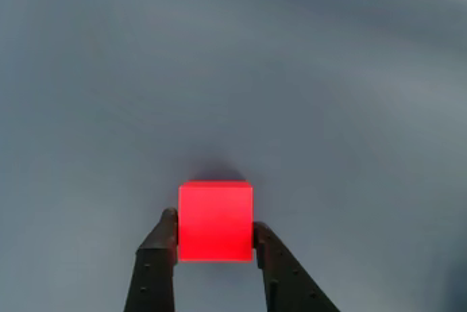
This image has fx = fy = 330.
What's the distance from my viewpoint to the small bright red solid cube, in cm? 14.0 centimeters.
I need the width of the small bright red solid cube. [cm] 3.1 centimeters.
